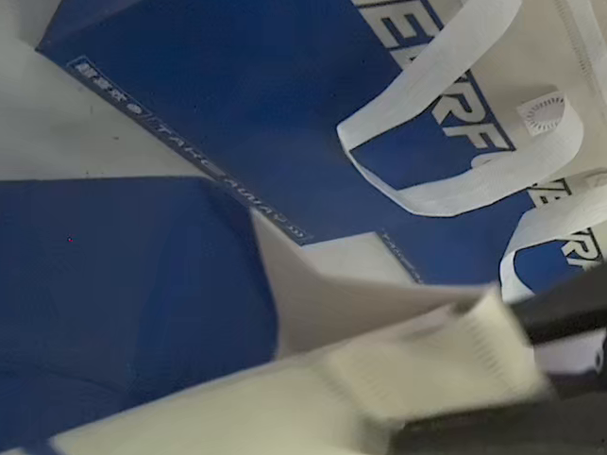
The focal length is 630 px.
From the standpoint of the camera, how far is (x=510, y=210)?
0.453 meters

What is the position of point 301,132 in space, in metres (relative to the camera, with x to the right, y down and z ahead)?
(0.004, -0.049, 0.375)

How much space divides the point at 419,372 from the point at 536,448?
0.089ft

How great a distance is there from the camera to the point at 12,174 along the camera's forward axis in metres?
0.361

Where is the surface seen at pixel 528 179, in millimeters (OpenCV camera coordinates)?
(124, -25, 338)

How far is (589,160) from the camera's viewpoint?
1.298ft

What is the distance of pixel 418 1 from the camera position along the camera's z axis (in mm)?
296

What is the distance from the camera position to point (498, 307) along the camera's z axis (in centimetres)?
11.8

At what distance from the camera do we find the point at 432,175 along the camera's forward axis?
0.381 m

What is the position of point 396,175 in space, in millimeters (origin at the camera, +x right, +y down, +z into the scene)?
(58, -29, 386)

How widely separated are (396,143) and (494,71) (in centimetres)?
7.1

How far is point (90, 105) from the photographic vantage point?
0.396 meters

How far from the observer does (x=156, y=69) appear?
0.360 m

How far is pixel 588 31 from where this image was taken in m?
0.289
